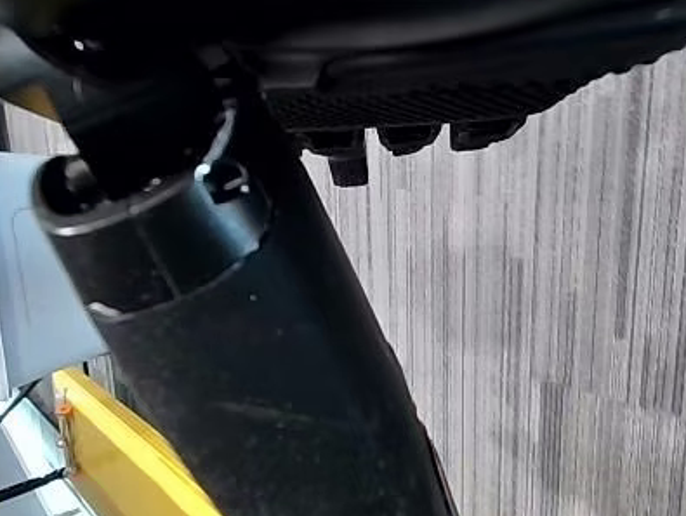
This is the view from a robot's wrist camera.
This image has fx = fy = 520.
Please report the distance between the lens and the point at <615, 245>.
24.5 inches
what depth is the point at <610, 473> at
26.2 inches
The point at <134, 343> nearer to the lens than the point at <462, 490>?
yes
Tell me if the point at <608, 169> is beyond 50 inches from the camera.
no
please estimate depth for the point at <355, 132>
4.6 inches
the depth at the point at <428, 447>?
3.8 inches
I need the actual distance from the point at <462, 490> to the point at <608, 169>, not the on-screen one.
21.3 inches
